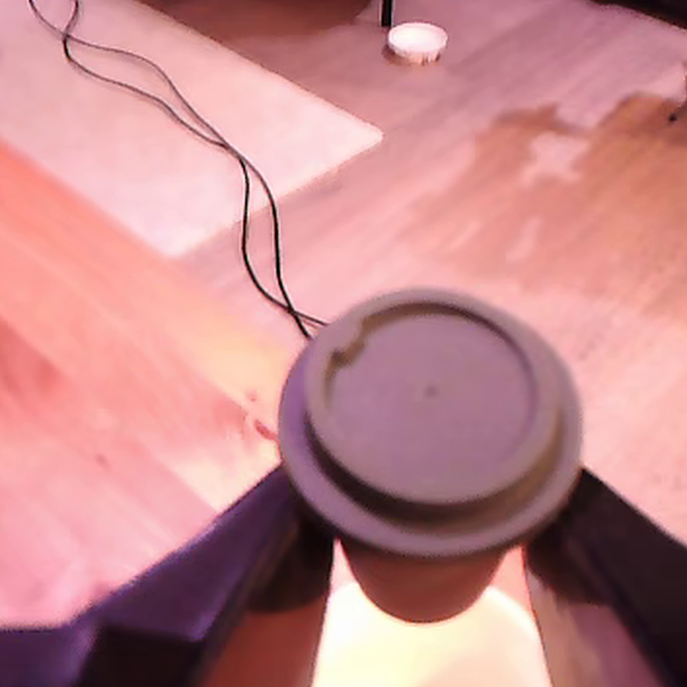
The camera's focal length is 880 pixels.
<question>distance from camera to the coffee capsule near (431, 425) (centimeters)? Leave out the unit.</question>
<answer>9.8</answer>
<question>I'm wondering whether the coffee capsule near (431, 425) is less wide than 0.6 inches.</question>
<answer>No</answer>
